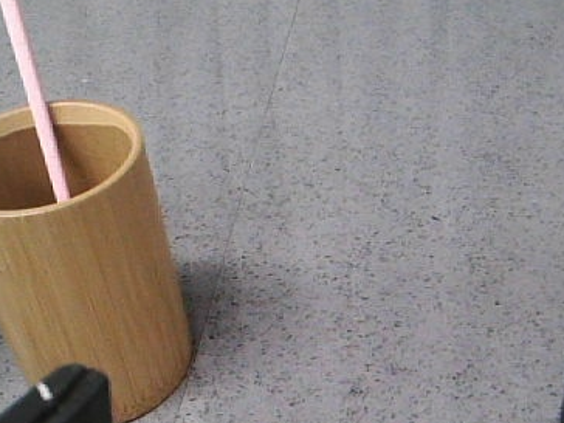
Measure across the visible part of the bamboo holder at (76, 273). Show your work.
Physical size ≈ 14.8 cm
Opposite edges: (13, 111), (154, 404)
Size in the image = √((154 − 13)² + (404 − 111)²) = 325 px
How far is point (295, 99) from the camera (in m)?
0.576
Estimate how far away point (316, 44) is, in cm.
64.3
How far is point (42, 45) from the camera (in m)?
0.669
